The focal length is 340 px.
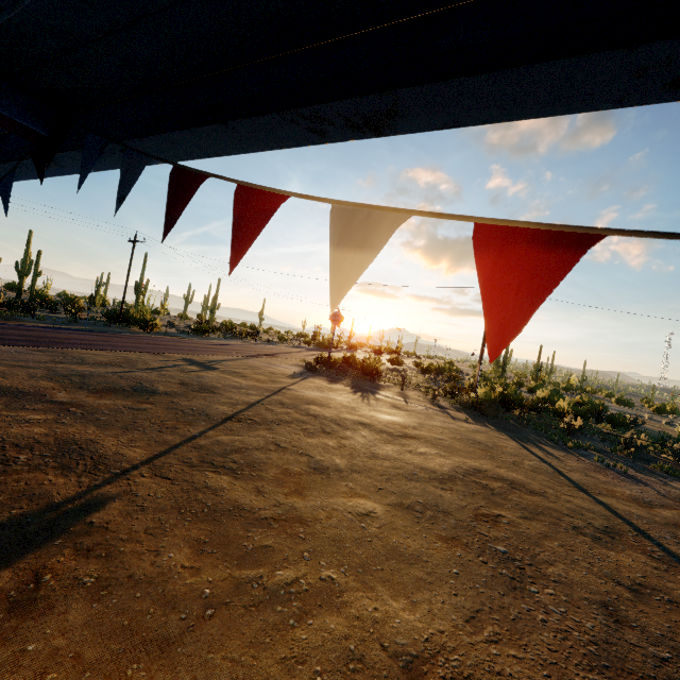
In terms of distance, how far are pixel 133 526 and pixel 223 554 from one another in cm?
136

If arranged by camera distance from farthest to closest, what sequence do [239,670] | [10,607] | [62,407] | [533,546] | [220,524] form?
[62,407], [533,546], [220,524], [10,607], [239,670]

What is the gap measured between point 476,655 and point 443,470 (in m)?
5.73

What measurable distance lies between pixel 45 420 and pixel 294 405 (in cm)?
748

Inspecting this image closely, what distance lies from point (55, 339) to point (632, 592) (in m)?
22.1

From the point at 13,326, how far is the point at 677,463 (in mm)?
35299

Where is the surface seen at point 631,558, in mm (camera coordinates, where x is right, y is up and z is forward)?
(5603, -4194, 6531)

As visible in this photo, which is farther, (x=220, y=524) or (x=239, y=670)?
(x=220, y=524)

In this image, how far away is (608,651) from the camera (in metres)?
4.12

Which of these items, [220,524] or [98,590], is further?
[220,524]

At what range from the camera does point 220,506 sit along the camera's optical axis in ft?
18.6

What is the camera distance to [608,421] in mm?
26250

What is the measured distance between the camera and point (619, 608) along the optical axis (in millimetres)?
4938

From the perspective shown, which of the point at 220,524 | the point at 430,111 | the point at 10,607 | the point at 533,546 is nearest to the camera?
the point at 430,111

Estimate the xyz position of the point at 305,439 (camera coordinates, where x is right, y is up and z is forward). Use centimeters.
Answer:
(-99, -285, 975)

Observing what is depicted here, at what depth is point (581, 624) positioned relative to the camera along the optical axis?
4.50 meters

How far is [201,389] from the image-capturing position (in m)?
12.9

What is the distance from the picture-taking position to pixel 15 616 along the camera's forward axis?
3.24 m

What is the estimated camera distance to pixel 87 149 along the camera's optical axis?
6.79ft

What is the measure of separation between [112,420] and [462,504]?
28.2ft

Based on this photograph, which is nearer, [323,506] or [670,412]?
[323,506]

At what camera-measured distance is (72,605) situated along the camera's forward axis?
346 centimetres

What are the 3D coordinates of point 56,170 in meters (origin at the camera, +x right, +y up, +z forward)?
(-2.19, 1.31, 2.63)
